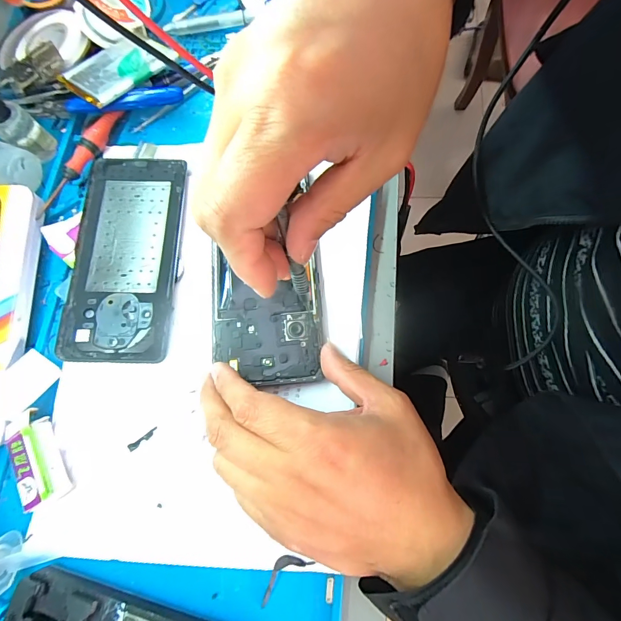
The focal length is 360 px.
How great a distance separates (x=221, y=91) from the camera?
4.49 inches

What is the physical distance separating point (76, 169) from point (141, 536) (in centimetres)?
26.8

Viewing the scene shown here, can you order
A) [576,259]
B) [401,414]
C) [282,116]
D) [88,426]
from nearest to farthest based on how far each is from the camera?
[282,116], [401,414], [88,426], [576,259]

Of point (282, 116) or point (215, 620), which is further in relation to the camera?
point (215, 620)

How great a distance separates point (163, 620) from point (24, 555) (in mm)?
95

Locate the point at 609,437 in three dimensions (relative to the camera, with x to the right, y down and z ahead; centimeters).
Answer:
(16.2, 6.9, 19.7)

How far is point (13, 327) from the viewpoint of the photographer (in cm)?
24.9

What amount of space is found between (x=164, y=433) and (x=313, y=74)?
22.0 centimetres

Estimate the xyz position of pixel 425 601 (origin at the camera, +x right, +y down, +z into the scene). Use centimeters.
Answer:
(5.2, 13.3, 16.5)

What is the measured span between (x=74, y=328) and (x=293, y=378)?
158 millimetres

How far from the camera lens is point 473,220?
1.342 ft

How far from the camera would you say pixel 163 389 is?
246 mm

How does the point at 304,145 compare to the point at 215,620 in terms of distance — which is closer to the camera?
the point at 304,145

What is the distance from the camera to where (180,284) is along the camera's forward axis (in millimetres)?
265

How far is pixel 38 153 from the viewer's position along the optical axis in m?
0.297

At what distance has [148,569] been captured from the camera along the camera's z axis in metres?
0.216

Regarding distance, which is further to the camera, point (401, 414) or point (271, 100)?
point (401, 414)

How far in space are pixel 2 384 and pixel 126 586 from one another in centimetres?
14.8

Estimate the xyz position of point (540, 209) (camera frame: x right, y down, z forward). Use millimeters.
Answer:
(184, -80, 290)

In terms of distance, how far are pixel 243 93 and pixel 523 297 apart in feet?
1.084

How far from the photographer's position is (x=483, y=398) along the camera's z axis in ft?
1.274

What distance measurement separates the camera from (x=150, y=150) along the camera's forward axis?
29.9cm

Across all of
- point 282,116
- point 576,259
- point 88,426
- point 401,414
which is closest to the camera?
point 282,116
